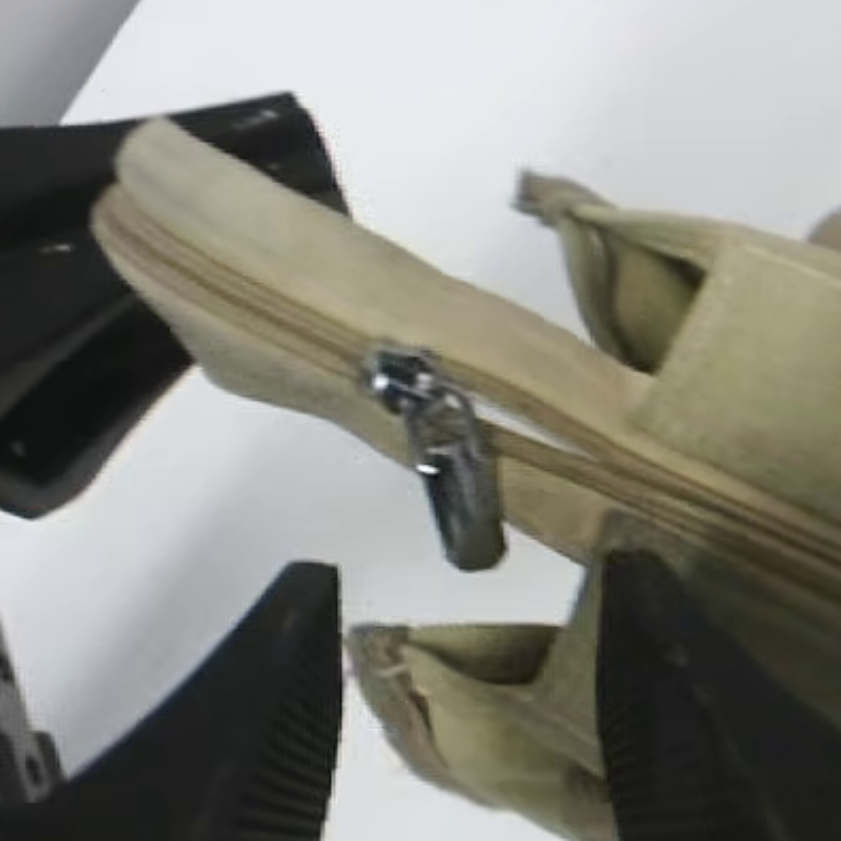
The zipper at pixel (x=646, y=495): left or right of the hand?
It's right for the zipper at pixel (x=646, y=495).
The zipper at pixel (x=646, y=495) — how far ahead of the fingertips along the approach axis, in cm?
Close to 2.3 centimeters.
